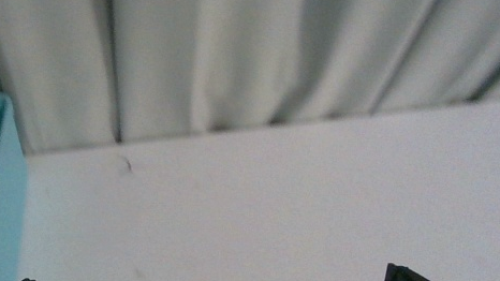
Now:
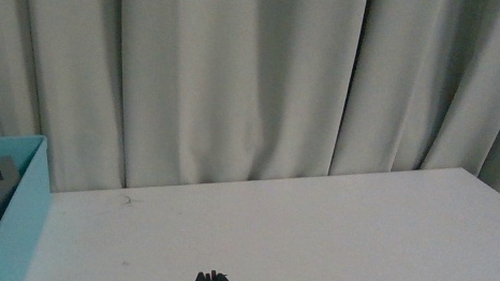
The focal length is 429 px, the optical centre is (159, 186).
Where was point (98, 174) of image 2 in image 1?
[84, 128]
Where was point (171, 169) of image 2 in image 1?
[178, 118]
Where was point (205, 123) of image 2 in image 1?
[228, 61]
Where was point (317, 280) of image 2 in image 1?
out of view
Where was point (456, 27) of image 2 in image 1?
out of view
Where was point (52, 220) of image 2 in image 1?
[32, 204]
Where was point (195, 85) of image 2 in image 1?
[221, 12]
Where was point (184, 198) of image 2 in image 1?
[198, 159]
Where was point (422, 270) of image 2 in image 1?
[496, 263]
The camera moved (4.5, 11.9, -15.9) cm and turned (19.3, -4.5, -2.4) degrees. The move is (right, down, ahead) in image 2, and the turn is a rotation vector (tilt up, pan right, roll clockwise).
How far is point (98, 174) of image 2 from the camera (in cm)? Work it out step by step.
Match in image 1: (84, 128)
Lens distortion: small
With the camera's turn undone = (84, 128) rotated by (-19.3, 4.5, 2.4) degrees = (117, 272)
Parallax in y = 272 - 174 = 98 px
Pixels from centre = 272 - 186 = 86 px
Depth = (focal length * move down - pixels from centre * move ahead) / parallax = (429 * 11.9 - 86 * (-15.9)) / 98 = (5105.1 - (-1367.4)) / 98 = 6472.5 / 98 = 66.0 cm
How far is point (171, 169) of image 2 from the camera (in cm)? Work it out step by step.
Match in image 1: (178, 118)
Lens distortion: small
With the camera's turn undone = (178, 118) rotated by (-19.3, 4.5, 2.4) degrees = (212, 266)
Parallax in y = 266 - 169 = 97 px
Pixels from centre = 266 - 186 = 80 px
Depth = (focal length * move down - pixels from centre * move ahead) / parallax = (429 * 11.9 - 80 * (-15.9)) / 97 = (5105.1 - (-1272)) / 97 = 6377.1 / 97 = 65.7 cm
